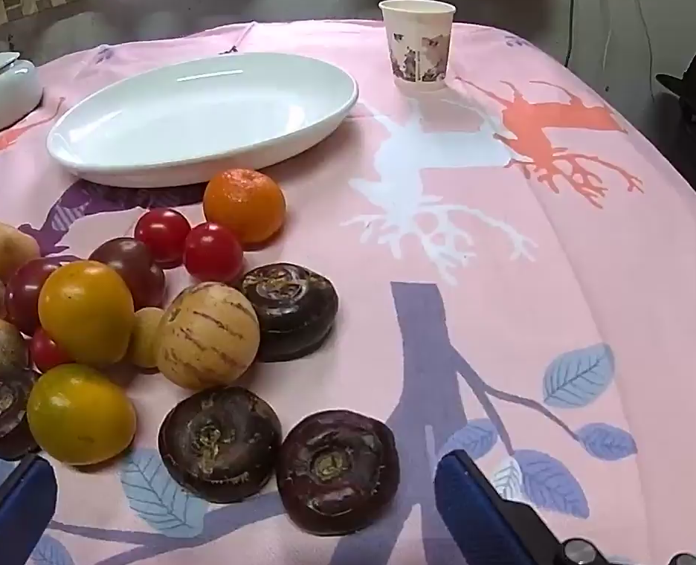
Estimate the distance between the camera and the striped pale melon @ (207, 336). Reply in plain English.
Roughly 14.7 centimeters from the viewpoint.
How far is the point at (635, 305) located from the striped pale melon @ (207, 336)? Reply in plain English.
Estimated: 21.3 centimeters.
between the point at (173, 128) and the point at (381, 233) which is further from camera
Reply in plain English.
That's the point at (173, 128).
